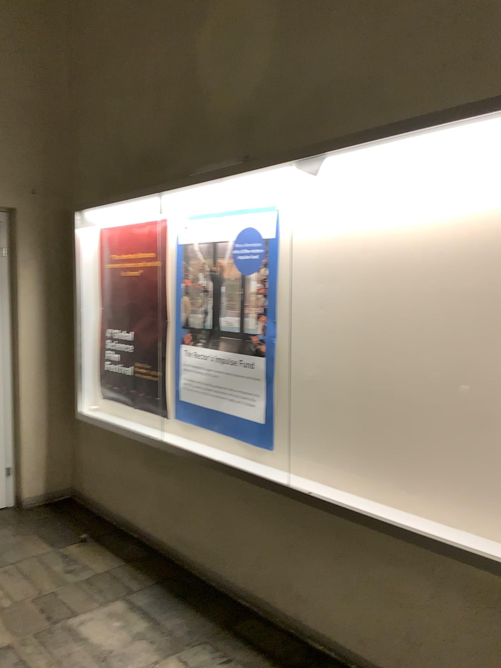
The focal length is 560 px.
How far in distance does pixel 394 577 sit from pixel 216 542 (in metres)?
1.17

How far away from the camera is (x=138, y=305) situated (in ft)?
11.5

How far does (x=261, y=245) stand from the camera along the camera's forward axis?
8.71 feet

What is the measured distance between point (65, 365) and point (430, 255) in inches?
122

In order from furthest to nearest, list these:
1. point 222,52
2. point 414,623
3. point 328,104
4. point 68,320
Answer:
point 68,320 → point 222,52 → point 328,104 → point 414,623

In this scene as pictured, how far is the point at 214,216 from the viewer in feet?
9.49

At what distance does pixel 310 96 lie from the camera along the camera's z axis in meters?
2.45

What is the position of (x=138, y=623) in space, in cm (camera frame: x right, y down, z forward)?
(-54, 144, 269)

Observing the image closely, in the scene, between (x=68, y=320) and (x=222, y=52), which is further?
(x=68, y=320)

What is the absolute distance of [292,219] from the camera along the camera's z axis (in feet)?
8.22

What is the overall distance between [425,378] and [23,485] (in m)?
3.33

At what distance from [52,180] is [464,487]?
353 cm

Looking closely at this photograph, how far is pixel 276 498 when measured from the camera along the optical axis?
268cm

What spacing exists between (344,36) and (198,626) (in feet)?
9.03

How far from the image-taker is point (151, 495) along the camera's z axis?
3559 millimetres

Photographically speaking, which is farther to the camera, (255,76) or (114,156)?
(114,156)

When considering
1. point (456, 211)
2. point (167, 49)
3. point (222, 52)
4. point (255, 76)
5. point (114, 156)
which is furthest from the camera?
point (114, 156)

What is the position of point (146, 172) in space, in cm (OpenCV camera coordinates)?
(-65, -97, 347)

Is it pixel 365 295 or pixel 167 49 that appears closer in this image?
pixel 365 295

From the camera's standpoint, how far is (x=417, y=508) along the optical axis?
2090 millimetres

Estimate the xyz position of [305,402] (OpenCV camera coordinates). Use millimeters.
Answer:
(251, 338, 2494)

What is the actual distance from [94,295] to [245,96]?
185cm

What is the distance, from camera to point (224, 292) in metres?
2.85
